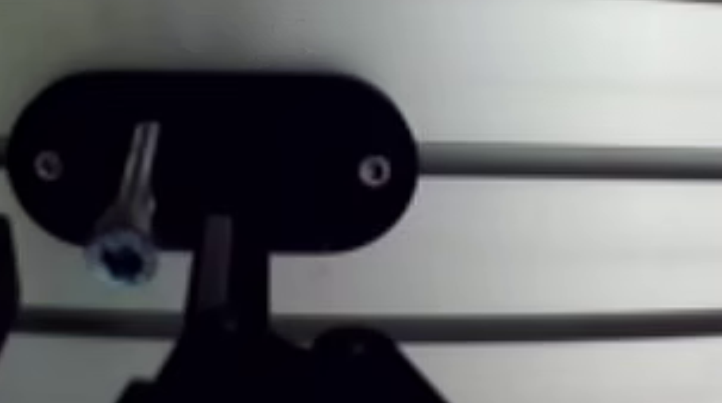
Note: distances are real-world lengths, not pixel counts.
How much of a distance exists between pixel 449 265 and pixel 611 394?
0.071 m

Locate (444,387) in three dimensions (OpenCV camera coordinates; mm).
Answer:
(25, 55, 265)

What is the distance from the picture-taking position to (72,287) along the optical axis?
9.63 inches

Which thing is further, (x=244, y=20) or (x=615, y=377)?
(x=615, y=377)

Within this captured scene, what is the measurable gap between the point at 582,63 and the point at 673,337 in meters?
0.092

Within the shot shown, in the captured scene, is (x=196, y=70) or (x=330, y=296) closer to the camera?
(x=196, y=70)

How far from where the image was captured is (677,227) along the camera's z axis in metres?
0.253

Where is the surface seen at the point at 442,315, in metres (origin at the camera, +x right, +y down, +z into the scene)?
(0.024, 0.033, 0.263)

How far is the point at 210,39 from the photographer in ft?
0.738

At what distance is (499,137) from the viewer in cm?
24.0

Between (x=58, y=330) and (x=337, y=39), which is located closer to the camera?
(x=337, y=39)

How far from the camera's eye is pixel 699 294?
0.261 m

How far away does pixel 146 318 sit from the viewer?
254 millimetres

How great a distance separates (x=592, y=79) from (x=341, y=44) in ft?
0.221

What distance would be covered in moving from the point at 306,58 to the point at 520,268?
3.29 inches

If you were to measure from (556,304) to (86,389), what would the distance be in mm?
138

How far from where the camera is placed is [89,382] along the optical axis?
256 millimetres

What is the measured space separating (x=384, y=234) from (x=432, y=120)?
3.4 cm

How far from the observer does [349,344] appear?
0.421ft

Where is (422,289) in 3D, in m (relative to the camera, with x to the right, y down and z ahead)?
(0.017, 0.024, 0.252)

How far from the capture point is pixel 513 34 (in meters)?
0.230
